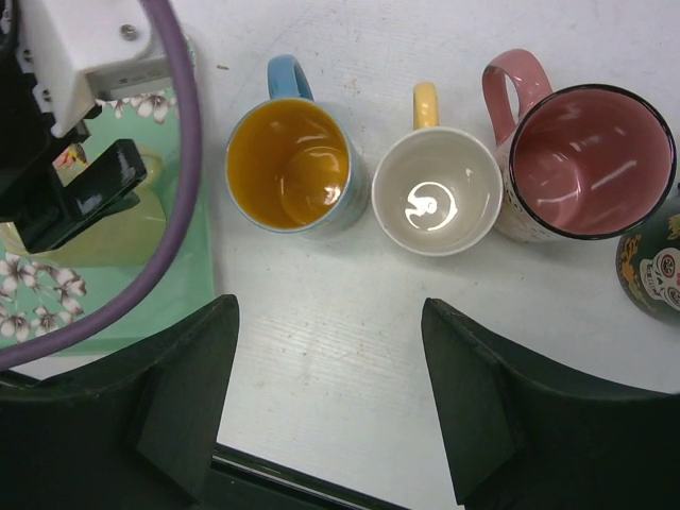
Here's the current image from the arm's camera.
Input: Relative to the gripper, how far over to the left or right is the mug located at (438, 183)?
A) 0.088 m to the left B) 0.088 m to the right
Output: B) 0.088 m to the right
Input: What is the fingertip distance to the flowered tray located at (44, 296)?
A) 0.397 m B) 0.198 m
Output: A) 0.397 m
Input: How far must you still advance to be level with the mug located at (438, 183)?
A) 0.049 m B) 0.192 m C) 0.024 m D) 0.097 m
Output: B) 0.192 m
